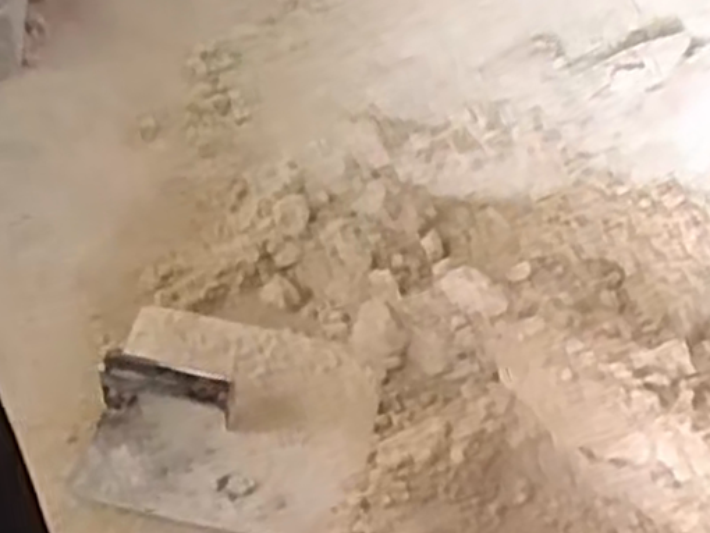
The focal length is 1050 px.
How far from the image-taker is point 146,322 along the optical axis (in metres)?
0.833

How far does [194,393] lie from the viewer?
76.0 centimetres

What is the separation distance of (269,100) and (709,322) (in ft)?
1.381

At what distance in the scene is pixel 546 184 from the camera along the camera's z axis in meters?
0.890

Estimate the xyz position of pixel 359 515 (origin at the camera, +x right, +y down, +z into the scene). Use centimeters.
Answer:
(0.3, 17.5, 76.2)

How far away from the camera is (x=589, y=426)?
75.2 cm

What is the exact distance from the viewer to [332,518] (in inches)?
30.06

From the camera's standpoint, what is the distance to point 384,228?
88.5cm

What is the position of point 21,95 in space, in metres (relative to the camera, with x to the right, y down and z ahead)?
(-0.316, -0.162, 0.967)

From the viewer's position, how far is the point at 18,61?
96.6 centimetres

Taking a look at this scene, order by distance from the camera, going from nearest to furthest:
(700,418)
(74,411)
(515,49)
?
(700,418), (74,411), (515,49)

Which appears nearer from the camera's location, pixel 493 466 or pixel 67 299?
pixel 493 466

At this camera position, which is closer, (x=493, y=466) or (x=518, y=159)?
(x=493, y=466)

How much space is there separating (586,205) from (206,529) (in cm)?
39.9

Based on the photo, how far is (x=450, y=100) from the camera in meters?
0.894

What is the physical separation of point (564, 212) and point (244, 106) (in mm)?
307

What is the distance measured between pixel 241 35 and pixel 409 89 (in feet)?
0.763

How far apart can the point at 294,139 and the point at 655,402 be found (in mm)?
378

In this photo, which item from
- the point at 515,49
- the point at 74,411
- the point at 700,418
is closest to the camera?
the point at 700,418

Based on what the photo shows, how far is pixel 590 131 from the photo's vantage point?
864 mm

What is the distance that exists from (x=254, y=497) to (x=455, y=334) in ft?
0.652

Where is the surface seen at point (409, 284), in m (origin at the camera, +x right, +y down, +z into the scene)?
(0.045, 0.014, 0.869)

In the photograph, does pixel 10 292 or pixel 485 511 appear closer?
pixel 485 511
